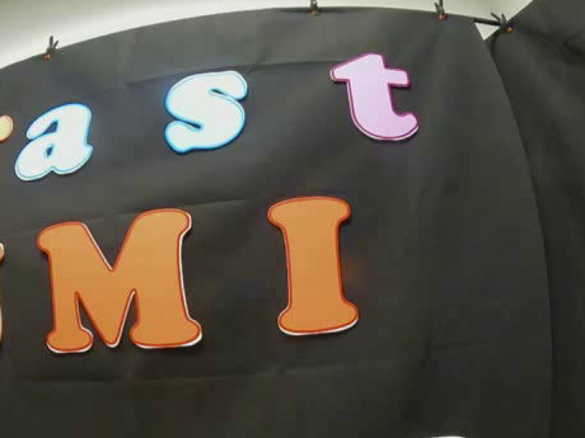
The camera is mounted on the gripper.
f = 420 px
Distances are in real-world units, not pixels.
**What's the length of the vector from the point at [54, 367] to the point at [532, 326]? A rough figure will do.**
Just about 113 cm.

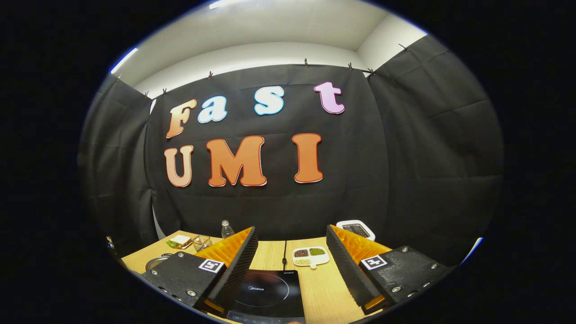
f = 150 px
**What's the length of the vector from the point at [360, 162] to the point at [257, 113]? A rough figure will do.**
Just about 75 cm.

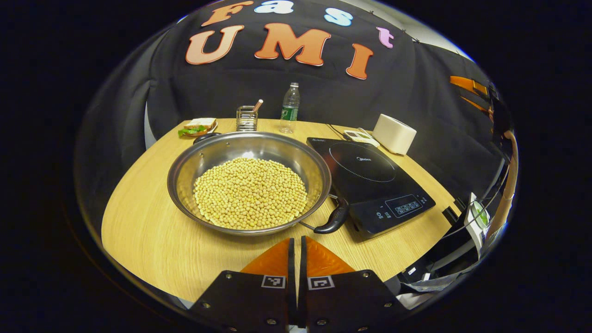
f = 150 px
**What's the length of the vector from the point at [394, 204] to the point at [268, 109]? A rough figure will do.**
Just about 78 cm.

